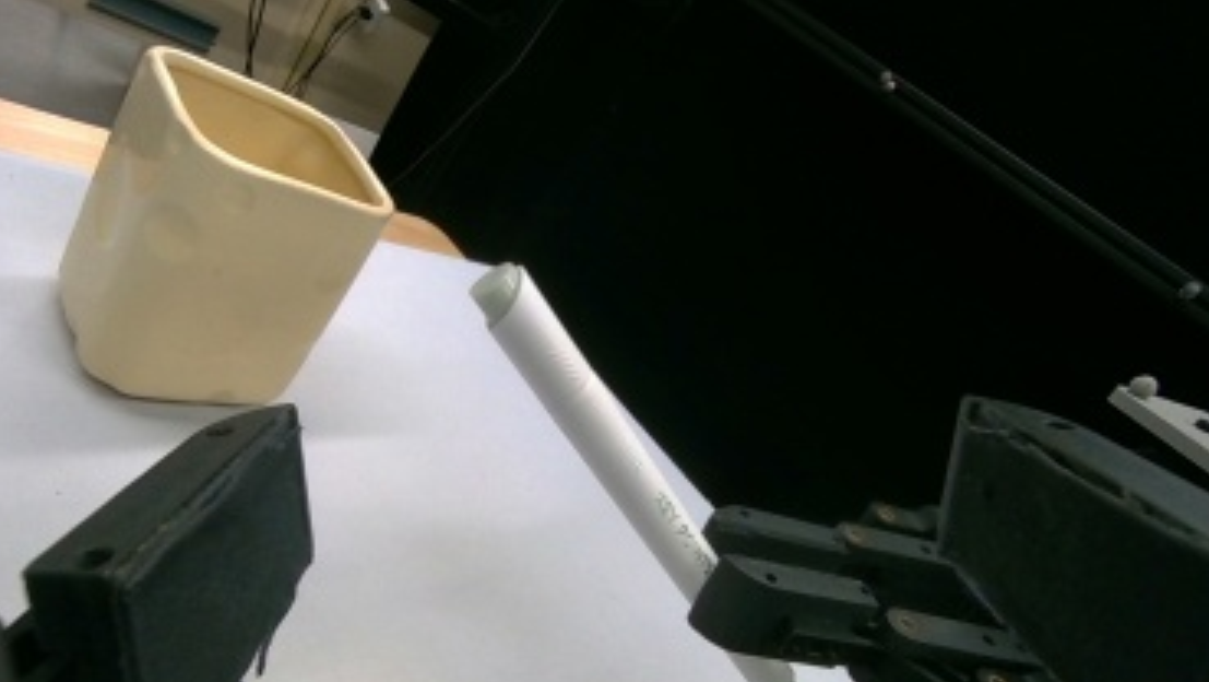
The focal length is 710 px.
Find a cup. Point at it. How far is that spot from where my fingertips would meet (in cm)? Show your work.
Where the fingertips would meet: at (616, 431), depth ≈ 11.2 cm
Cup: at (234, 214), depth ≈ 22.9 cm
Forward = object depth - fingertip depth = 22.9 - 11.2 = 11.7 cm
Right of the fingertips ≈ -11.2 cm
Down from the fingertips ≈ -6.3 cm
Distance = sqrt(forward^2 + right^2 + down^2) = sqrt(11.7^2 + (-11.2)^2 + (-6.3)^2) = 17.4 cm
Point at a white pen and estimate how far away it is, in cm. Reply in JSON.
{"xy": [522, 322], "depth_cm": 13.9}
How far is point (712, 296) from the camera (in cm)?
129.9
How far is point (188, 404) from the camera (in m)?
0.286
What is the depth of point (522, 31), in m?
1.333
